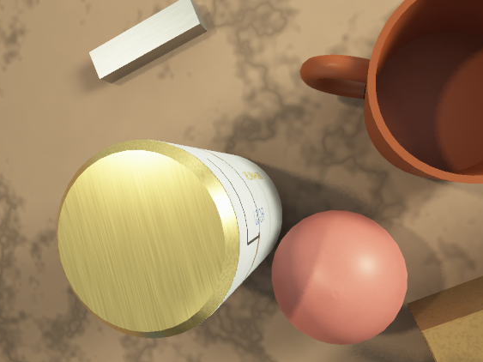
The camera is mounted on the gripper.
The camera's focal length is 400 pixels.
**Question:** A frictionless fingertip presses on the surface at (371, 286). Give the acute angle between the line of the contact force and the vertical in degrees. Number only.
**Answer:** 26

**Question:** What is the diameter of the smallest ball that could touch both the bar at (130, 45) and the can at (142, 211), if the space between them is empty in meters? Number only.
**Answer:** 0.07

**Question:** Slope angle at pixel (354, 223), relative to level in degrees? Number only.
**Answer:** 65

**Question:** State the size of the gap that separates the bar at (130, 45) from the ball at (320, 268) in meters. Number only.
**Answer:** 0.13

